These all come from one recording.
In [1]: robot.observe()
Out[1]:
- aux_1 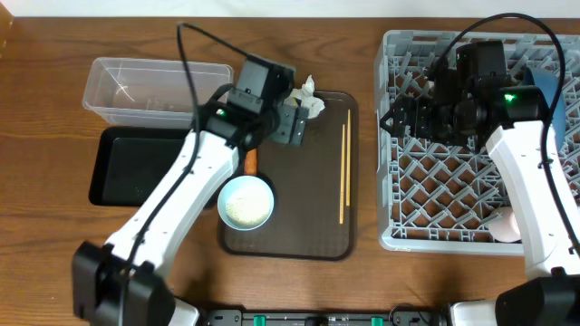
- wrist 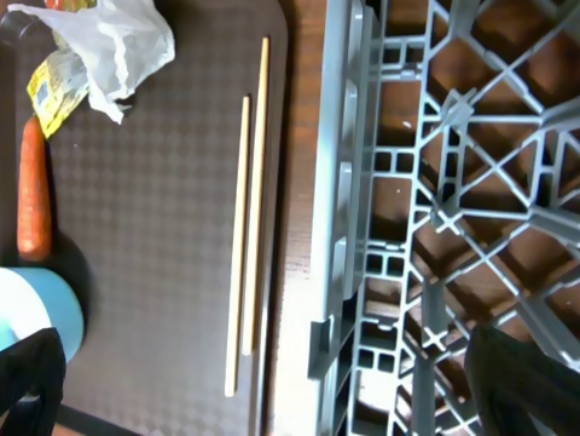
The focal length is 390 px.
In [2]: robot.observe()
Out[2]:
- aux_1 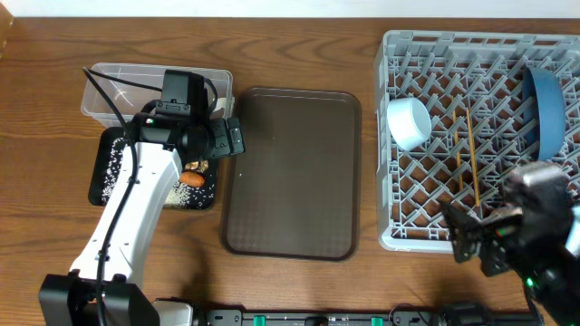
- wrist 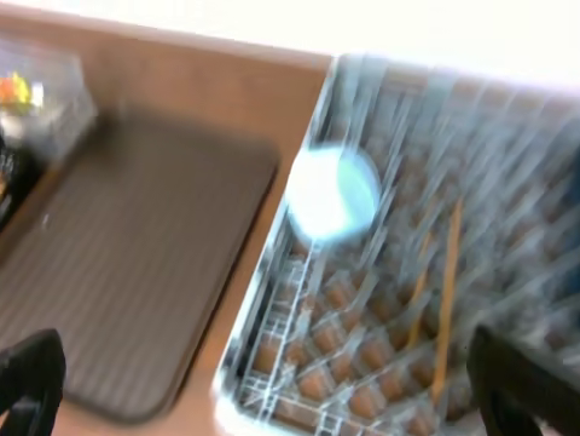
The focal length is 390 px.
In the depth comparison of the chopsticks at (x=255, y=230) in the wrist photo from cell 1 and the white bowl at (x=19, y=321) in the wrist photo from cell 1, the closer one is the chopsticks.
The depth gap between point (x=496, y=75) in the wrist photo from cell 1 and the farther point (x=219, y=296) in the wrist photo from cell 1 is 84mm.
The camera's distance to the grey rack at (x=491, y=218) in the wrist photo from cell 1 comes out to 245mm.
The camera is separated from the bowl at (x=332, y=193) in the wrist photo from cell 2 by 432mm.
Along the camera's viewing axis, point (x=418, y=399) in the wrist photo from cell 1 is 242mm out.
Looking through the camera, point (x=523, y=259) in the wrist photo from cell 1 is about 247mm away.
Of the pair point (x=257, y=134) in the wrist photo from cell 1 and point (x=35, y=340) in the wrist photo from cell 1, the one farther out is point (x=257, y=134) in the wrist photo from cell 1.
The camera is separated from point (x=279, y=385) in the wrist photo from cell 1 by 67mm.
